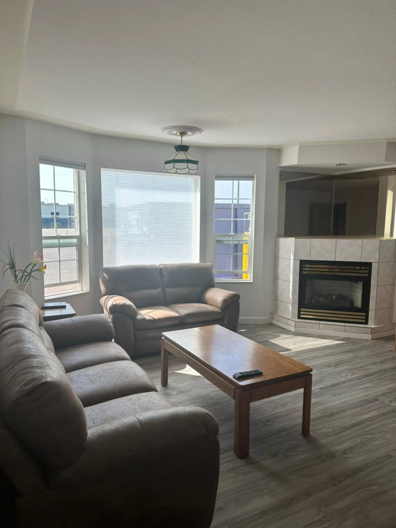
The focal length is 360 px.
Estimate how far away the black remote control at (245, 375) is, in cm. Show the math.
Edges: (232, 377), (262, 372)
Real span across the view ≈ 19.8 cm
Span in the image = √((262 - 232)² + (377 - 372)²) = 30 px
Distance from the camera = focal length · real span / span in the image = 360 · 19.8 / 30 = 237.6 cm
